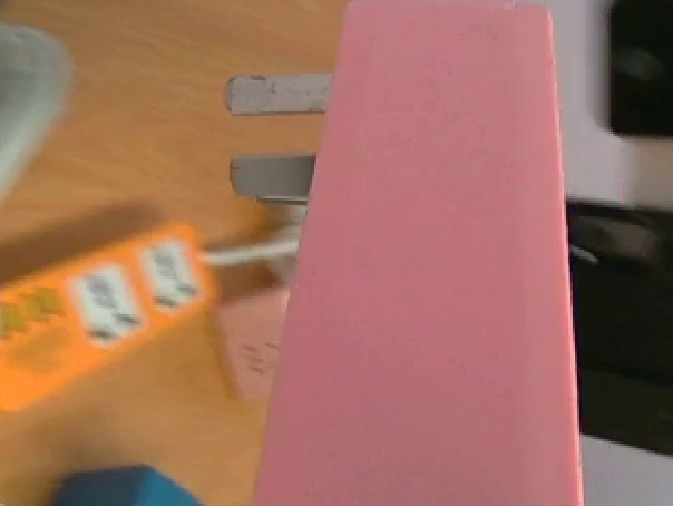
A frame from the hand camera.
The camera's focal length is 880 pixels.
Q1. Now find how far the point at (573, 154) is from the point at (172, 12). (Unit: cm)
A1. 36.4 centimeters

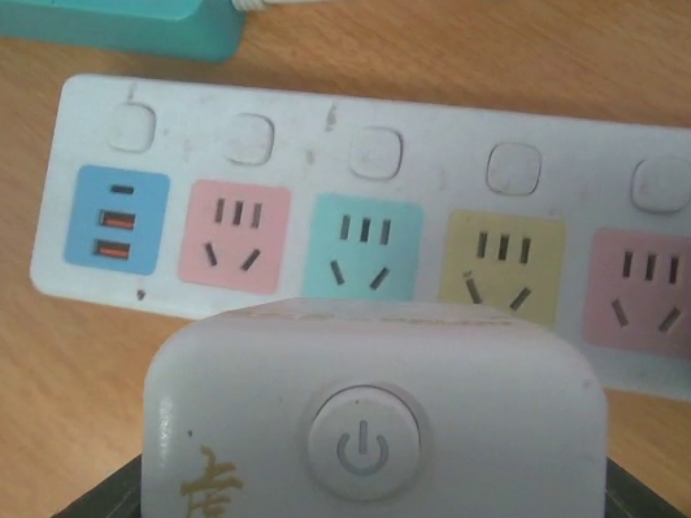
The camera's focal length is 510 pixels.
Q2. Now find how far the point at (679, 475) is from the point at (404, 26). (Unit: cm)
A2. 18.4 centimeters

